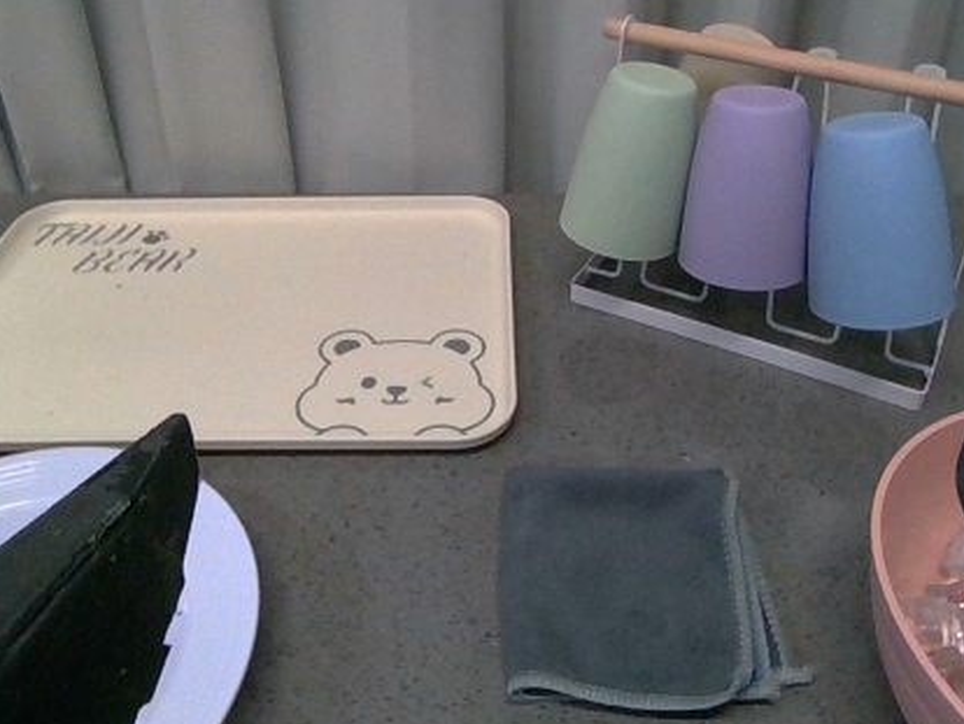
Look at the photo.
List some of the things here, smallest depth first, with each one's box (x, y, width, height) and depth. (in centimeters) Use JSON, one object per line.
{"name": "dark gray cloth", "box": [498, 466, 312, 246], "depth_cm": 42.8}
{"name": "blue cup", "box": [808, 112, 149, 219], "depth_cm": 50.4}
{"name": "purple cup", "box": [678, 84, 135, 207], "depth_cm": 53.0}
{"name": "light green cup", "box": [559, 61, 140, 200], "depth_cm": 56.8}

